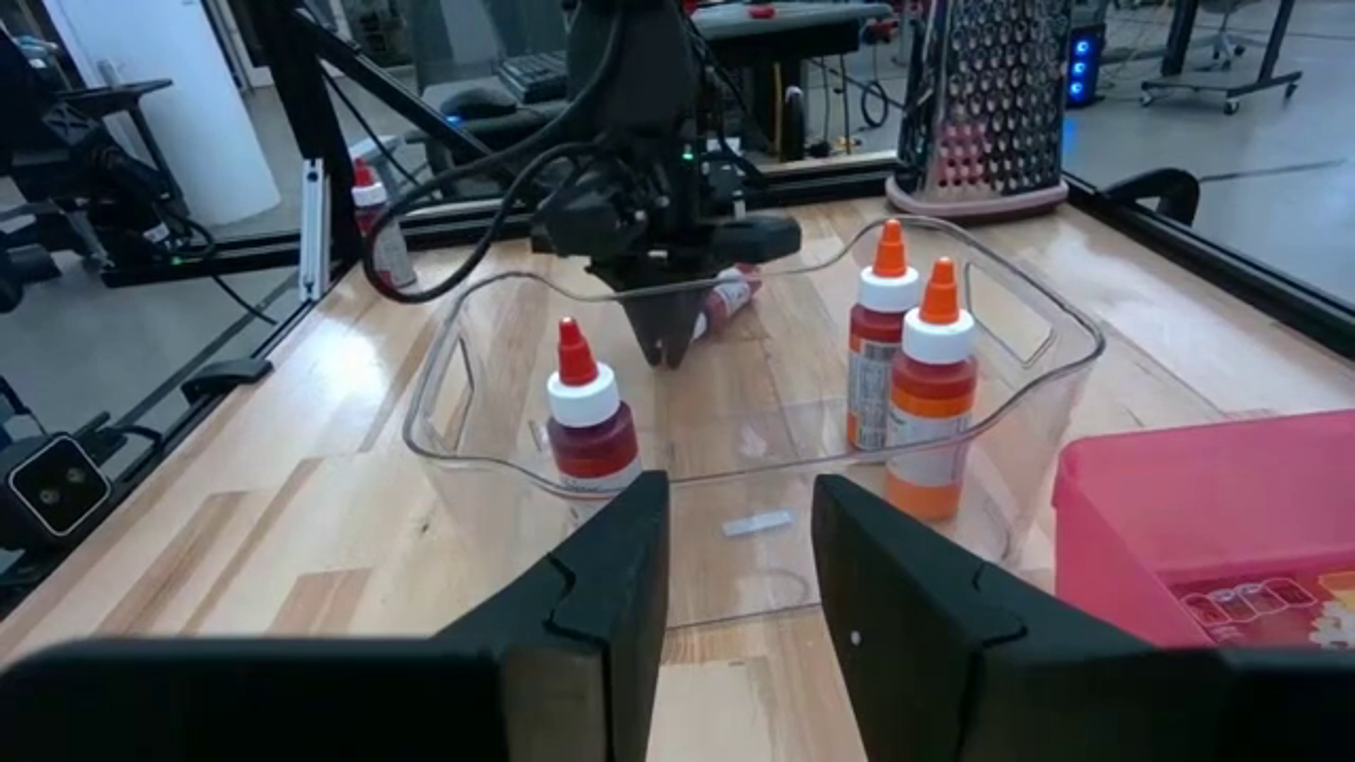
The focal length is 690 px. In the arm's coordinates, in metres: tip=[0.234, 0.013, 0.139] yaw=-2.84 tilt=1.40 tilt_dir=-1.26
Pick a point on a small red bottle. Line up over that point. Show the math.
Small red bottle: at (589, 430)
Where the gripper would land: below the image
Offset right in the image: about -0.050 m
Offset up in the image: about 0.128 m
Image right, in the arm's axes = (cos(yaw), sin(yaw)) = (cos(-2.84), sin(-2.84)) = (-0.955, -0.297)
Image up, in the arm's axes = (-sin(yaw), cos(yaw)) = (0.297, -0.955)
Move = offset right * image right + offset up * image up = -0.050 * (-0.955, -0.297) + 0.128 * (0.297, -0.955) = (0.086, -0.107) m
Target = tip + move = (0.234, 0.013) + (0.086, -0.107) = (0.320, -0.094) m
Distance to move = sqrt(0.086^2 + (-0.107)^2) = 0.137 m
Already lined up (within 0.02 m)? 0.137 >= 0.02, so no
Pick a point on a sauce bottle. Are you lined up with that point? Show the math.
Sauce bottle: at (934, 384)
Where the gripper would land: below the image
Offset right in the image: about 0.087 m
Offset up in the image: about 0.155 m
Image right, in the arm's axes = (cos(yaw), sin(yaw)) = (cos(-2.84), sin(-2.84)) = (-0.955, -0.297)
Image up, in the arm's axes = (-sin(yaw), cos(yaw)) = (0.297, -0.955)
Move = offset right * image right + offset up * image up = 0.087 * (-0.955, -0.297) + 0.155 * (0.297, -0.955) = (-0.037, -0.174) m
Target = tip + move = (0.234, 0.013) + (-0.037, -0.174) = (0.197, -0.161) m
Distance to move = sqrt((-0.037)^2 + (-0.174)^2) = 0.178 m
Lined up (within 0.02 m)? 0.178 >= 0.02, so no
